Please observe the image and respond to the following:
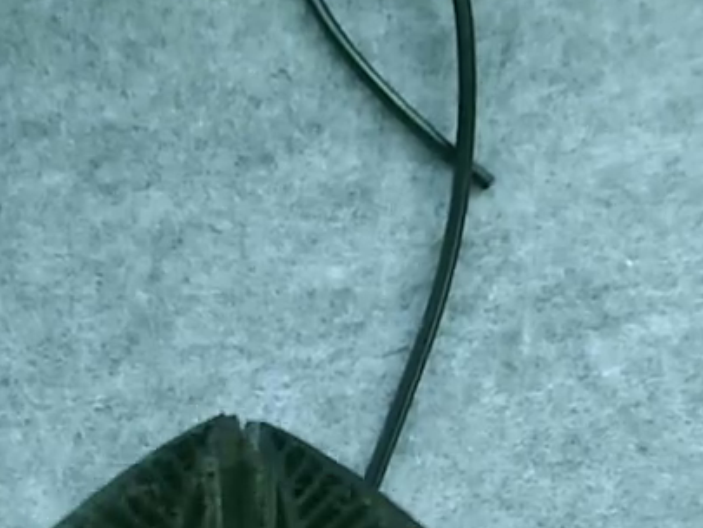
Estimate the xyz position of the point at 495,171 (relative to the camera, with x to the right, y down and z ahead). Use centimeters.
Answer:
(2.9, -1.9, 16.4)

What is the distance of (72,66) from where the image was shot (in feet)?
0.539

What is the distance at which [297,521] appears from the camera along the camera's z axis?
102 mm

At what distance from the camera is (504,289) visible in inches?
6.46

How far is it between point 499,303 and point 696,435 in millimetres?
48

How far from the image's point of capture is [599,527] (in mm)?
165

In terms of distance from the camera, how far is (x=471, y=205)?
0.538 ft

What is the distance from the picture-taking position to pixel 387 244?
0.164 m

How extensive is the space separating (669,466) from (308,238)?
8.8cm

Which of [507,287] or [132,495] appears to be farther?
[507,287]

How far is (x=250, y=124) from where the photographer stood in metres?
0.164

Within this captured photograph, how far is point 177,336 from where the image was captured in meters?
0.164

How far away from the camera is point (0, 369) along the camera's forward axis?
0.164 meters

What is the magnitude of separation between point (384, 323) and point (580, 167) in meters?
0.051

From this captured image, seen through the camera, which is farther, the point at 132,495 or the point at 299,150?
the point at 299,150

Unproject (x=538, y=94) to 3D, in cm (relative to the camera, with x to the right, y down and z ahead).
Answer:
(3.8, -3.4, 16.4)

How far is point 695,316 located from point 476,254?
0.046 metres

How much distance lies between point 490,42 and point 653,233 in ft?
0.167

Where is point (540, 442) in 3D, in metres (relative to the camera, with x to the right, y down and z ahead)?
(0.039, 0.037, 0.165)

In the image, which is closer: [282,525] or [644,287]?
[282,525]

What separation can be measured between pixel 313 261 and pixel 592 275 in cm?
5.7
